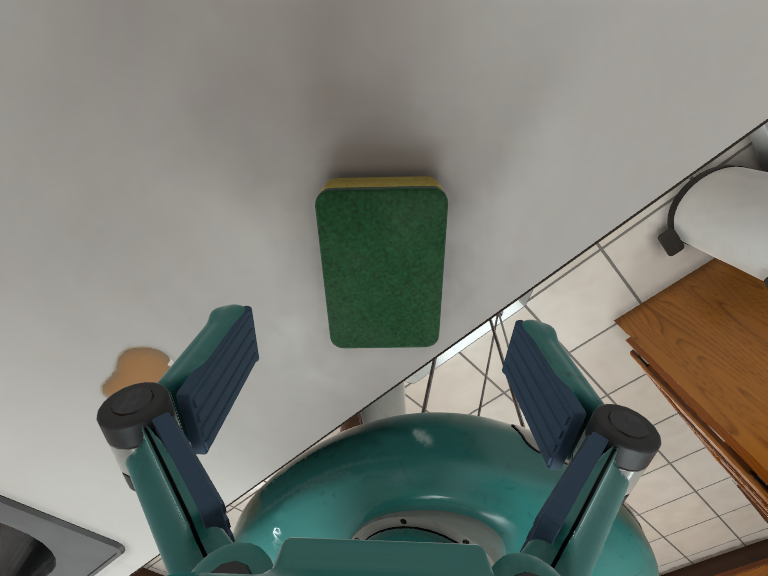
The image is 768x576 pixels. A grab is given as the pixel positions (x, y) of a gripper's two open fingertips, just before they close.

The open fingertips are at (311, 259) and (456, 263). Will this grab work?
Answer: Yes

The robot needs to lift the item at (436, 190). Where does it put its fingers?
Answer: [[311, 260], [456, 256]]

